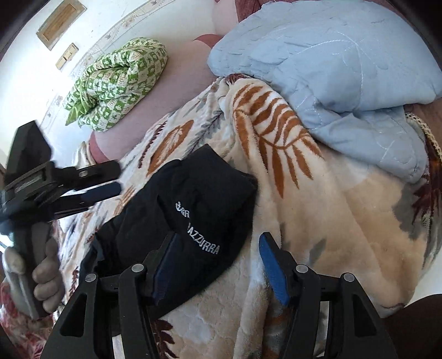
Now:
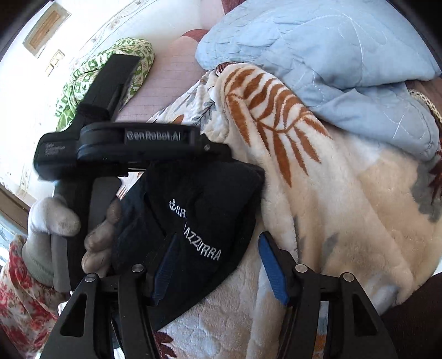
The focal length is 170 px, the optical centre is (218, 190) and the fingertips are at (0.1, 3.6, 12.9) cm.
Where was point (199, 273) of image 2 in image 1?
[199, 268]
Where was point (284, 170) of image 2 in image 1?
[278, 182]
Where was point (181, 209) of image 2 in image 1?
[185, 210]
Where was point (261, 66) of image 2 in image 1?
[269, 83]
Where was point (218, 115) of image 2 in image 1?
[226, 125]
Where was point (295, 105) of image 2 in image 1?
[296, 126]
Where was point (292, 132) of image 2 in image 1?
[290, 150]
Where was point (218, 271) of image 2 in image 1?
[216, 266]
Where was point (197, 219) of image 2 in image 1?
[198, 220]
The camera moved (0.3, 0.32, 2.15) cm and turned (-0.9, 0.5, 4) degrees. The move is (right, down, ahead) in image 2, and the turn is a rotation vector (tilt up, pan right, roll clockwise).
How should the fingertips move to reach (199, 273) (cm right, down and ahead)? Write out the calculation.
Same point in image 1: (199, 268)
Lens distortion: small
With the camera's turn undone = (199, 268) rotated by (0.9, -0.5, -4) degrees = (203, 266)
Disparity in y = 266 - 273 = -7 px, too small to triangulate
Depth ≈ 11.0 cm
Right of the camera ≈ -1.4 cm
Down from the camera ≈ 5.9 cm
From the fingertips = (right, down, depth) - fingertips = (-1.4, 5.9, 11.0) - (0.1, 3.6, 12.9) = (-1.5, 2.3, -1.9) cm
Between the fingers? maybe
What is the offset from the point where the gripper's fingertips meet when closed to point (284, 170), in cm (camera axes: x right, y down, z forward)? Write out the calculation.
Same point in image 1: (278, 182)
Lens distortion: small
With the camera's turn undone = (278, 182) rotated by (0.9, -0.5, -4) degrees = (276, 175)
Disparity in x = 276 - 284 = -8 px, too small to triangulate
Depth ≈ 12.0 cm
Right of the camera ≈ 4.9 cm
Down from the camera ≈ -1.5 cm
From the fingertips = (right, down, depth) - fingertips = (4.9, -1.5, 12.0) - (0.1, 3.6, 12.9) = (4.8, -5.1, -0.9) cm
Between the fingers? no
